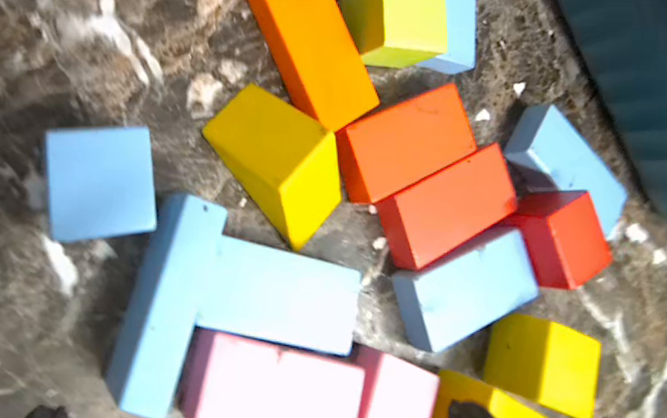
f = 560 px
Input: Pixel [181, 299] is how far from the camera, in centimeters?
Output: It's roughly 16.8 cm from the lens.
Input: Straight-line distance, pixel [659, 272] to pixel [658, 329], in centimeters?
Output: approx 2.7 cm
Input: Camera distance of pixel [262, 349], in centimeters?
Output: 19.5 cm from the camera.
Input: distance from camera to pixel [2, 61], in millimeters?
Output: About 163 mm from the camera.
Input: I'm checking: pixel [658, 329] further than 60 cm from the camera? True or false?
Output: false
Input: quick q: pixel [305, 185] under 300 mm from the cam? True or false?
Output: true
